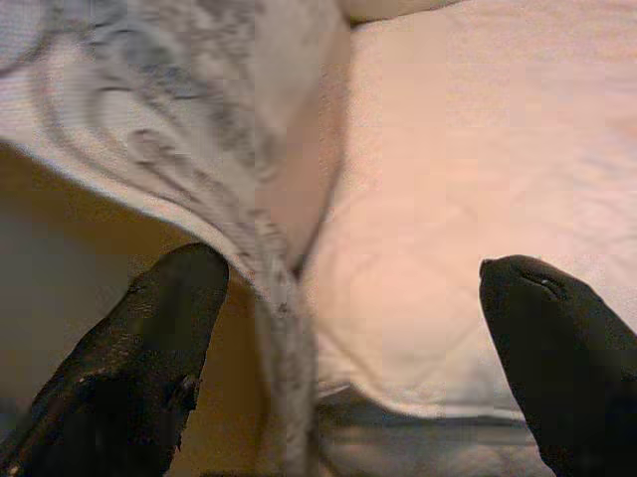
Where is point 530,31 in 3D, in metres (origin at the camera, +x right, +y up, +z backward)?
(0.381, 0.383, -0.744)

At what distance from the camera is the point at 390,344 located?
0.290 meters

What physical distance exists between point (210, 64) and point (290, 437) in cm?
25.7

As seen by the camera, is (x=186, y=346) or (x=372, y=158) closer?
(x=186, y=346)

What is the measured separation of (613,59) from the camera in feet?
1.893

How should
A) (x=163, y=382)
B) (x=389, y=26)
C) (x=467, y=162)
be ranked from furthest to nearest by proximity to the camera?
(x=389, y=26) → (x=467, y=162) → (x=163, y=382)

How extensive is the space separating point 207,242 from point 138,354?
5.3 cm

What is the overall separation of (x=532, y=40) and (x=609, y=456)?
819mm

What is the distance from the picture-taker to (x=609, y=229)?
329mm

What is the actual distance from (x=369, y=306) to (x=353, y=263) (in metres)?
0.048

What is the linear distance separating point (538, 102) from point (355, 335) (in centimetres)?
42.5

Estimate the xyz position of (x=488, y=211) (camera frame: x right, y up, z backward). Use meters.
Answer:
(0.154, 0.025, -0.379)

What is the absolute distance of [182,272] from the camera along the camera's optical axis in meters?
0.080

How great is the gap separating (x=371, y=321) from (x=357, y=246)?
3.22 inches

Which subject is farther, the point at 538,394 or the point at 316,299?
the point at 316,299

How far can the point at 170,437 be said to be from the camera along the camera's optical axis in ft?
0.229

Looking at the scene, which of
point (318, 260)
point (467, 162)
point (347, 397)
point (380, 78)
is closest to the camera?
point (347, 397)

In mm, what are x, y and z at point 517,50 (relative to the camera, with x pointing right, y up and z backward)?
(330, 322, -689)

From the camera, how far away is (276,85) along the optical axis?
415 mm

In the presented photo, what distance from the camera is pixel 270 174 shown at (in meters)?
0.361

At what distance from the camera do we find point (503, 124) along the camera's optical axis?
0.499m

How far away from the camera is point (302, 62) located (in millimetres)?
508

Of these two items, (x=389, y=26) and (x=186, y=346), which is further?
(x=389, y=26)
